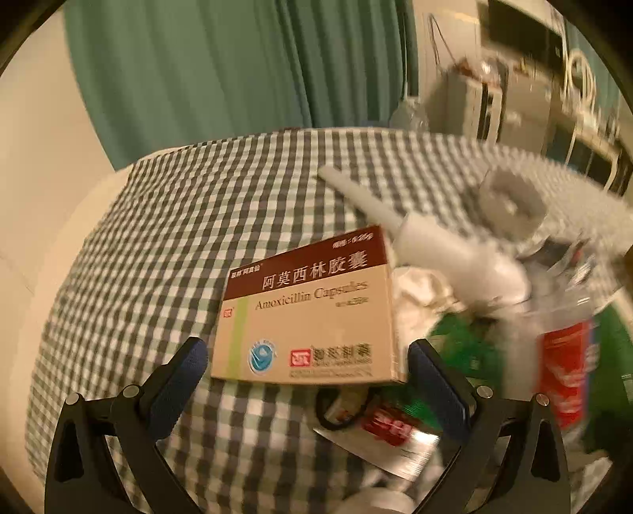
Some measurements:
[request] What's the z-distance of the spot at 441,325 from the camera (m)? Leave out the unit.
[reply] 0.111
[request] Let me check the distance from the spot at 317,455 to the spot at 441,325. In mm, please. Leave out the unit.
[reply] 93
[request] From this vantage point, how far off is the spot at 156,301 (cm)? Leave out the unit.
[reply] 17.5
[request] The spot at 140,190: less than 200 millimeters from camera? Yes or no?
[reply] No.
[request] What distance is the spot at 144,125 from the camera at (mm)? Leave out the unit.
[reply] 481
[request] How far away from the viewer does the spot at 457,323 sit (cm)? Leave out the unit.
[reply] 10.9
